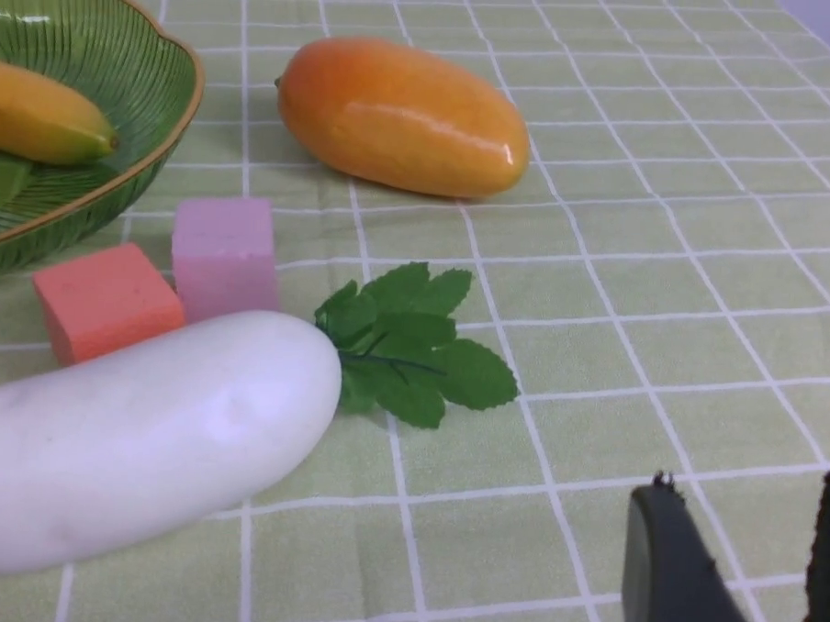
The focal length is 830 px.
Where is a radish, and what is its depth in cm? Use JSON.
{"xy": [95, 441], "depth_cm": 20.4}
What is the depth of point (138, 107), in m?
0.397
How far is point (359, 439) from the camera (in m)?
0.275
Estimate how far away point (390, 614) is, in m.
0.231
